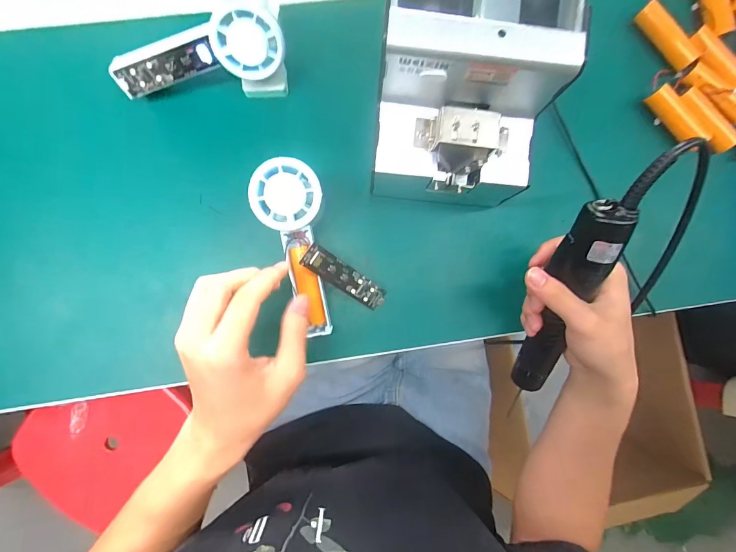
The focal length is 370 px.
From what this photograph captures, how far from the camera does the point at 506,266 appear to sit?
0.374m

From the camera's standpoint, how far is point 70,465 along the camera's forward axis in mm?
632

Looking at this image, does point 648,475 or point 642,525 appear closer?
point 648,475

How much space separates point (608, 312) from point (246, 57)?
1.206ft

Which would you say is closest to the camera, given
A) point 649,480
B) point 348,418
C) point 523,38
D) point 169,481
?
point 523,38

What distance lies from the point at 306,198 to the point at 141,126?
0.199 meters

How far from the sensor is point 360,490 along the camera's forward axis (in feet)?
1.098

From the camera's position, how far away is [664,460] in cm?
85.5

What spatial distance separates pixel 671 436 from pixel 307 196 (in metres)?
0.976

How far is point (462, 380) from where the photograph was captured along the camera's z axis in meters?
0.562

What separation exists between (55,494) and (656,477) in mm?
1297

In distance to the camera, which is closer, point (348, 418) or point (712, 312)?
point (348, 418)

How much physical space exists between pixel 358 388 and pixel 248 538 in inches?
10.61

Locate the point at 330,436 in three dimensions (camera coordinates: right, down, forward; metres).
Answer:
(-0.049, 0.213, 0.490)

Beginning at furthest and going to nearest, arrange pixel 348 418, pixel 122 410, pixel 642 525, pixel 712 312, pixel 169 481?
pixel 642 525, pixel 712 312, pixel 122 410, pixel 348 418, pixel 169 481

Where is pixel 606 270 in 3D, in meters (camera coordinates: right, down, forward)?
(0.184, -0.004, 0.279)

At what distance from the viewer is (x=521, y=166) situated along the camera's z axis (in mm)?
290

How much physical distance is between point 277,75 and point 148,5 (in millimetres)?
159

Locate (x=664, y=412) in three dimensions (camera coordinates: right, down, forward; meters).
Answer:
(0.660, 0.305, 0.789)

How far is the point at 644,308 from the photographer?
0.363 metres

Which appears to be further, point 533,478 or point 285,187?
point 533,478

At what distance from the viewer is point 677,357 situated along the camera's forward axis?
767 mm

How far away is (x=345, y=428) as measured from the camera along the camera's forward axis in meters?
0.494
